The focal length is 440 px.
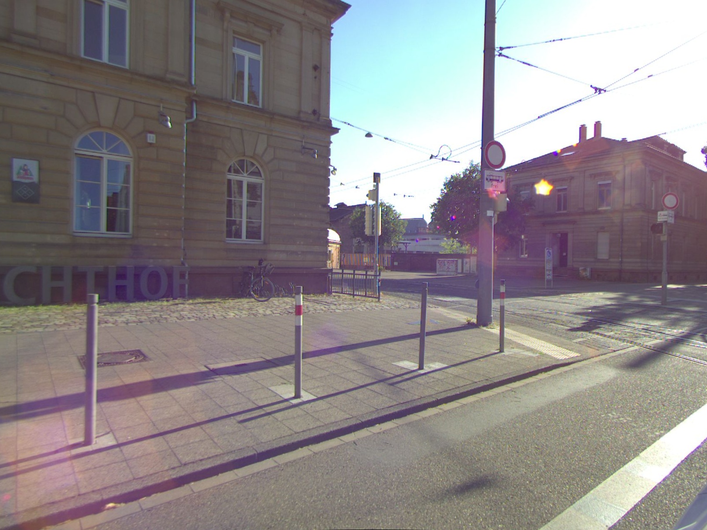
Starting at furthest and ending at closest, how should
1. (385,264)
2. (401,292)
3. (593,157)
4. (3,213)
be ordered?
1. (385,264)
2. (593,157)
3. (401,292)
4. (3,213)

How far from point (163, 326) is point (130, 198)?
18.4ft

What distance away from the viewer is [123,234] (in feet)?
40.3

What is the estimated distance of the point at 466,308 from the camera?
42.1 feet

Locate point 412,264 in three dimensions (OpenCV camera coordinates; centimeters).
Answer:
(682, -3, 4996)

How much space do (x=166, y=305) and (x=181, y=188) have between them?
136 inches

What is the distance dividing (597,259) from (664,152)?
9183 mm

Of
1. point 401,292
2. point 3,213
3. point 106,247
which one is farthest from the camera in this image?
point 401,292

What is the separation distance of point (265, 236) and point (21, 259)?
6.50 metres

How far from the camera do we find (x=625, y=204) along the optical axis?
107ft

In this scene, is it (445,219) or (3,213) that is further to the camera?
(445,219)

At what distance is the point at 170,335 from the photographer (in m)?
7.50

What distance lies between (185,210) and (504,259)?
34.2 meters

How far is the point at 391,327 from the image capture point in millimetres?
8648

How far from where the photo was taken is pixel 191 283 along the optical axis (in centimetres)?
1346

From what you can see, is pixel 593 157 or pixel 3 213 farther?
pixel 593 157

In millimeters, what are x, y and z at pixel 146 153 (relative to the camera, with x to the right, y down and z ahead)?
(-5639, -2918, 12236)

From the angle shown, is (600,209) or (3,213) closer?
(3,213)

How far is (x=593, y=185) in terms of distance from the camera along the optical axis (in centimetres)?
3465

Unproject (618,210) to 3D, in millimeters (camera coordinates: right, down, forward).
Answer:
(20513, -4081, 32924)

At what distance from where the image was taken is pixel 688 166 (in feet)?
119

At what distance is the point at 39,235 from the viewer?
11.0 metres

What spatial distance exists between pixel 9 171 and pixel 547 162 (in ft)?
125
